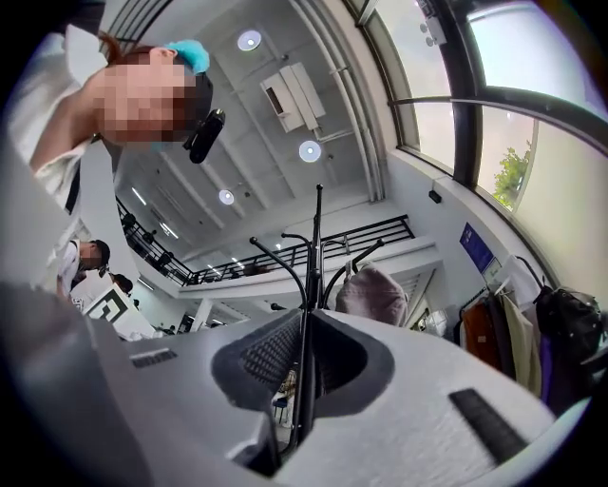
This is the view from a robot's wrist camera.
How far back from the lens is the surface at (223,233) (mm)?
Approximately 6245 millimetres
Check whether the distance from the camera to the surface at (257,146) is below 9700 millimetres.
Yes
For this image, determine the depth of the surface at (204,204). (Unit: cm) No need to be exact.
Approximately 563 centimetres
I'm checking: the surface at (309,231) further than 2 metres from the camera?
Yes
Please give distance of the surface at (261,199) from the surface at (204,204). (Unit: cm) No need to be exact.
Approximately 284 centimetres
